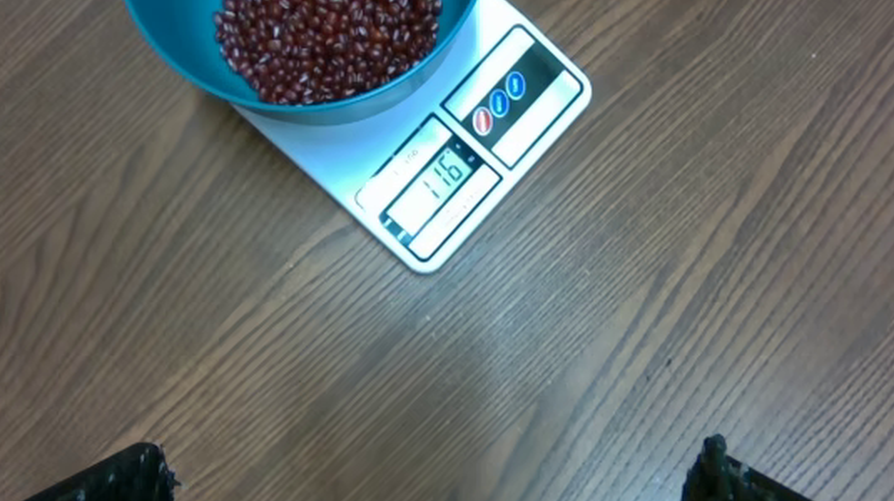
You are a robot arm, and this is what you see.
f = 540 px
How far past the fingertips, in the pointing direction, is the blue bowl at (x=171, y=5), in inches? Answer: 8.7 in
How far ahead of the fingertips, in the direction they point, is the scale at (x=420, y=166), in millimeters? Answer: 238 mm
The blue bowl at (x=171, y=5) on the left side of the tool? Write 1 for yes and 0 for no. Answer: 1
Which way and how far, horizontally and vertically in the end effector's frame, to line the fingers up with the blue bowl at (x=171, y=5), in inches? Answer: left by 5.0 in / up by 3.1 in
